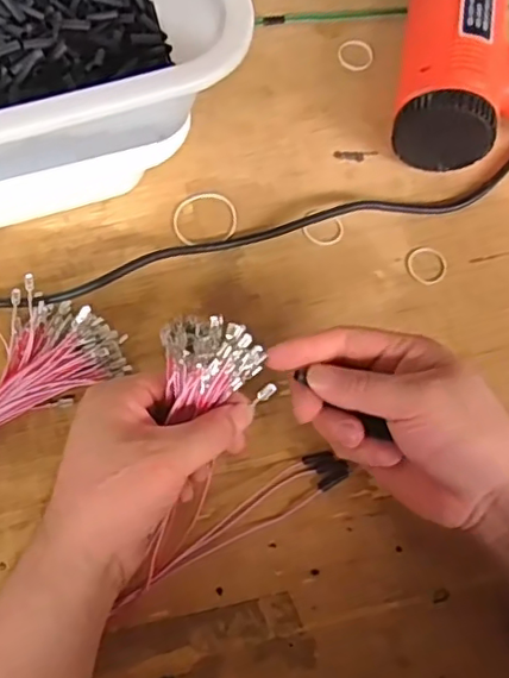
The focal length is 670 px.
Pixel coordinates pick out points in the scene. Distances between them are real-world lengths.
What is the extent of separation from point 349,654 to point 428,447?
145 mm

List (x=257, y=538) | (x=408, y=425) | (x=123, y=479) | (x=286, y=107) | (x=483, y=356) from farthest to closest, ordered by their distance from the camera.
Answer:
(x=286, y=107) → (x=483, y=356) → (x=257, y=538) → (x=408, y=425) → (x=123, y=479)

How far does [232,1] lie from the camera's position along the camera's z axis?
371mm

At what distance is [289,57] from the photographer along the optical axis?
1.881 feet

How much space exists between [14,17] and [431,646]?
455mm

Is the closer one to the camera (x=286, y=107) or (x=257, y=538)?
(x=257, y=538)

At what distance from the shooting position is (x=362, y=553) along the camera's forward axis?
1.406 feet

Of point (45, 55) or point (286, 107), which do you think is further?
point (286, 107)

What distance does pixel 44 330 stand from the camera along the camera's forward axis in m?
0.442

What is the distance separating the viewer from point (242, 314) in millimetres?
481

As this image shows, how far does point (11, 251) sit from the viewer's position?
47.3cm

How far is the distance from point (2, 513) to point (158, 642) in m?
0.125

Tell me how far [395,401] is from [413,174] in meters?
0.238

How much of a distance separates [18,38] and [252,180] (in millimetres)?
199

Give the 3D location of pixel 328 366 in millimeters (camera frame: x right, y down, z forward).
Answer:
(42, 17, 394)

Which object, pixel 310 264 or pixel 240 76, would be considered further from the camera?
pixel 240 76

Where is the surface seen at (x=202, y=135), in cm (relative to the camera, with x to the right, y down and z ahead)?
(-4.2, -15.6, 53.1)

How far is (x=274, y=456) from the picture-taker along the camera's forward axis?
0.442 meters

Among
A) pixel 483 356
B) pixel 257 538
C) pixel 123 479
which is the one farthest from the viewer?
pixel 483 356

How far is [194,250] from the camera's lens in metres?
0.493

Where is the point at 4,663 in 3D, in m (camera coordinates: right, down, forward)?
(-0.120, 0.156, 0.304)

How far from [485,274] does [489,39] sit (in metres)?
0.161

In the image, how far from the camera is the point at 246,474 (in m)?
0.436
